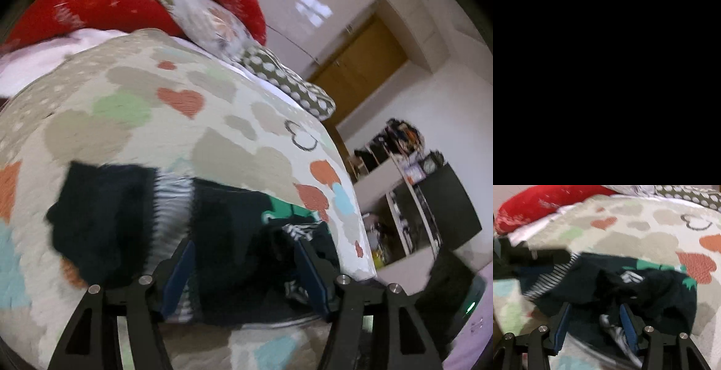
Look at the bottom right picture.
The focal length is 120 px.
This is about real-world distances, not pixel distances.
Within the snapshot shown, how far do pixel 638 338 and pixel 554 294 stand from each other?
154 millimetres

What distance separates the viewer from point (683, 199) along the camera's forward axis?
0.435 m

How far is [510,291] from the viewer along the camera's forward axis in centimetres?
24.3

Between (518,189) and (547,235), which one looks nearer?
(547,235)

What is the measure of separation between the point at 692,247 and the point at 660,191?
47.2 cm

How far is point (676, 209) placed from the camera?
377 millimetres

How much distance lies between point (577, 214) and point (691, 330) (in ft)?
1.861

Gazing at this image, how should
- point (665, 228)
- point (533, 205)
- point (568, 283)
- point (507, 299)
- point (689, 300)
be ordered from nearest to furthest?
point (689, 300), point (568, 283), point (507, 299), point (665, 228), point (533, 205)

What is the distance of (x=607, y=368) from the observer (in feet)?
0.387

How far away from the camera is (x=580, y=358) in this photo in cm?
13.2

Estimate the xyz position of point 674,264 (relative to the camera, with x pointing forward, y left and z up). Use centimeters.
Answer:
(20.7, -13.0, 2.3)

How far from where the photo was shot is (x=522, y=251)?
9.6 centimetres

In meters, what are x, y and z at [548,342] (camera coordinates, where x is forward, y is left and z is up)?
(0.063, 0.036, -0.042)

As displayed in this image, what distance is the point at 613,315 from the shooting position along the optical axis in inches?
5.51

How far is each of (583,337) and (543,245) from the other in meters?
0.348

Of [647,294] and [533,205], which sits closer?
[647,294]

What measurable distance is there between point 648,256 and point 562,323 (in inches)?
8.11

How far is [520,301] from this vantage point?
0.213m

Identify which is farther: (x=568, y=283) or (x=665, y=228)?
(x=665, y=228)

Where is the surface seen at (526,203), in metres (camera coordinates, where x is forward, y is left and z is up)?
(0.556, 0.511, 0.485)

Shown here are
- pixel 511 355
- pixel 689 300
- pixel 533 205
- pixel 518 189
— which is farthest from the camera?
pixel 518 189

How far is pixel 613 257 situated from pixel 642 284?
9.9 centimetres

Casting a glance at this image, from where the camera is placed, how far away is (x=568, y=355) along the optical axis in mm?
136
